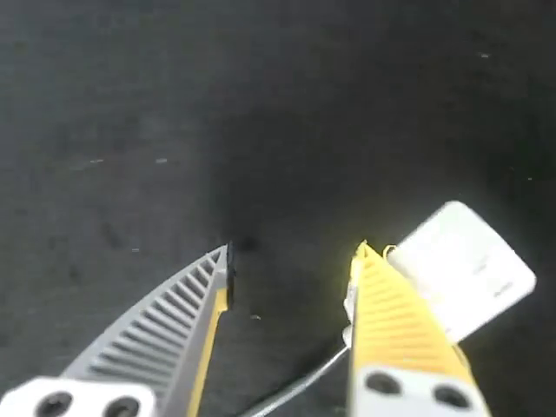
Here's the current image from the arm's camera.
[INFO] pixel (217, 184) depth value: 0.12 metres
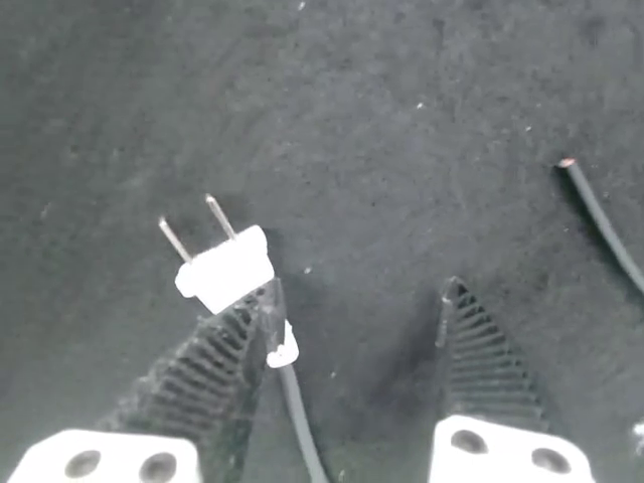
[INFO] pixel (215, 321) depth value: 0.10 metres
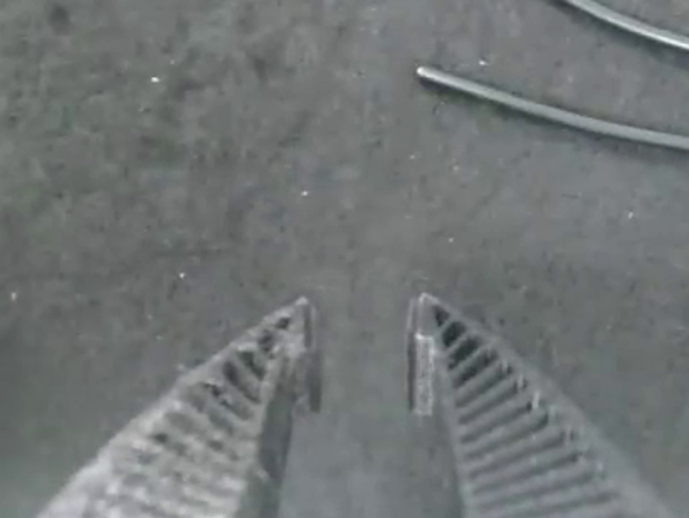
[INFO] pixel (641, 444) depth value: 0.14 metres
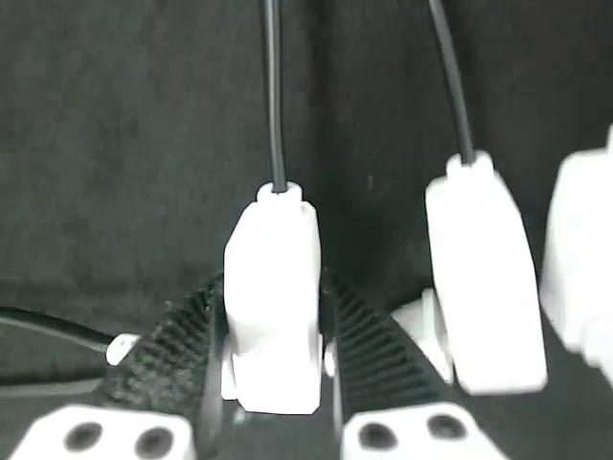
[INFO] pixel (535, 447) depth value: 0.16 metres
